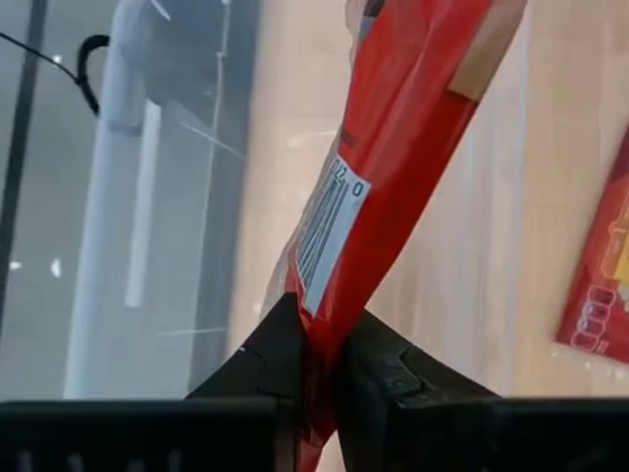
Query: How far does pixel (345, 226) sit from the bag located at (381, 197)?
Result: 0.9 cm.
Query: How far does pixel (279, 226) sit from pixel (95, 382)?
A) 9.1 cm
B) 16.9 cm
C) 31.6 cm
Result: B
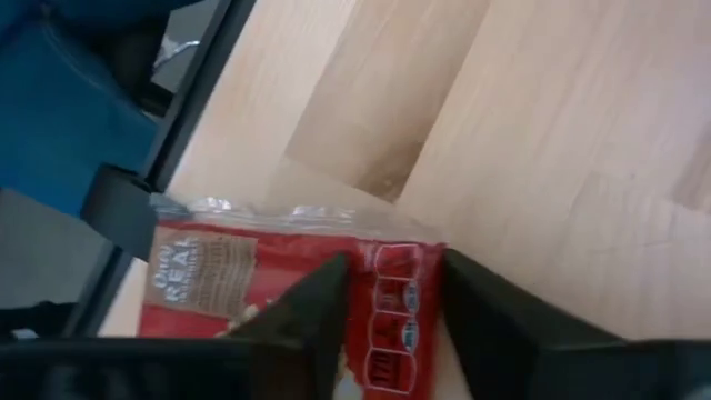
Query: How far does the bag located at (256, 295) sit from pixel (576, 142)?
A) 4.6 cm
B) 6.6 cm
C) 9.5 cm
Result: C
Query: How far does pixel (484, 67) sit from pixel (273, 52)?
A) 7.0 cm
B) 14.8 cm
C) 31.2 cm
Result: A
